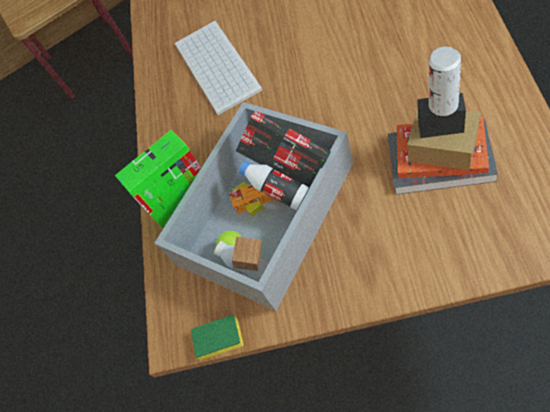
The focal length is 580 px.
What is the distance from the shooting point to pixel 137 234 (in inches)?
98.90

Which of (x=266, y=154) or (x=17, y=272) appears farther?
(x=17, y=272)

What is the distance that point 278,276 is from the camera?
1134mm

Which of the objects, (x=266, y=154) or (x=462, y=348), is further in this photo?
(x=462, y=348)

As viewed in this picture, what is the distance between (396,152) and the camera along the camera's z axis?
1.26m

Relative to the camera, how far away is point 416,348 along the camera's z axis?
6.596ft

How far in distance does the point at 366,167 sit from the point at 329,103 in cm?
21.0

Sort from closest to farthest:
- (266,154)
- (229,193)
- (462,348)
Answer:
1. (266,154)
2. (229,193)
3. (462,348)

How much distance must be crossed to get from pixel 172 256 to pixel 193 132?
1.250 feet

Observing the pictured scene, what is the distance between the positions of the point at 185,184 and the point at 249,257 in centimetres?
25.0

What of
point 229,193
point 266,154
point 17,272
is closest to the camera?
point 266,154

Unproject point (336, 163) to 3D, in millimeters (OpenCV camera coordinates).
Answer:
(129, -89, 1214)

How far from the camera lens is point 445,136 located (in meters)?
1.15

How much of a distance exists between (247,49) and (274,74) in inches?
5.05

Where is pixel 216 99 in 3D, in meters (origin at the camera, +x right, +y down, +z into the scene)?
(-0.150, -0.273, 1.476)

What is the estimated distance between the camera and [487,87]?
1.32 meters

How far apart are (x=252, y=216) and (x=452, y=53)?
0.55 m

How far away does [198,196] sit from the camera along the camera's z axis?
125.7cm

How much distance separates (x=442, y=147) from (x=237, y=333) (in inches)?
21.61

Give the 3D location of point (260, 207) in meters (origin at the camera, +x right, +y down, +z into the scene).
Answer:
(-0.032, 0.003, 1.294)

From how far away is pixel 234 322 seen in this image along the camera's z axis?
3.834 feet

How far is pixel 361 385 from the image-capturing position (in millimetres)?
1995
